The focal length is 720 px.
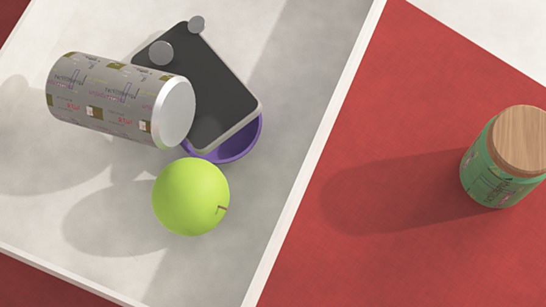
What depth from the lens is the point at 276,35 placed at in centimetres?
73.8

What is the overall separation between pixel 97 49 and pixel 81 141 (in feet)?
0.335

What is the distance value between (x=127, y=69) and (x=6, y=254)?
0.207 m

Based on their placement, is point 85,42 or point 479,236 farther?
point 85,42

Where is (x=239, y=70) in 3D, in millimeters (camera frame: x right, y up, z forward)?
(-34, 84, 725)

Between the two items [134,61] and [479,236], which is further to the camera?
[134,61]

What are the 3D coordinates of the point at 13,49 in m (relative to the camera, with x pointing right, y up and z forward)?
(-0.241, 0.097, 0.664)

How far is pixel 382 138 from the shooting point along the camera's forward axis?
70.2 cm

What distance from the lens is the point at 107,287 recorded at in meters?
0.650

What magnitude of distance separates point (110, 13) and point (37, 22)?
8.6 cm

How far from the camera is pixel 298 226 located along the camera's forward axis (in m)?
0.672

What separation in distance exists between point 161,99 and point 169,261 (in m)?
0.157

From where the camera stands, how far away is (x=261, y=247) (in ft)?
2.172

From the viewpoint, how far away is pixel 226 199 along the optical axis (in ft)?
2.080

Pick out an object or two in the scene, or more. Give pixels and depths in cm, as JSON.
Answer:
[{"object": "can", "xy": [120, 99], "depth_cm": 60.3}, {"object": "coin", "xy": [197, 24], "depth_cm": 70.8}, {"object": "phone", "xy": [209, 86], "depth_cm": 66.9}, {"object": "jar", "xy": [506, 158], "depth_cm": 58.7}]

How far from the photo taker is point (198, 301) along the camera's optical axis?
0.645 meters

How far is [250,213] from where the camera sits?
67.3 centimetres
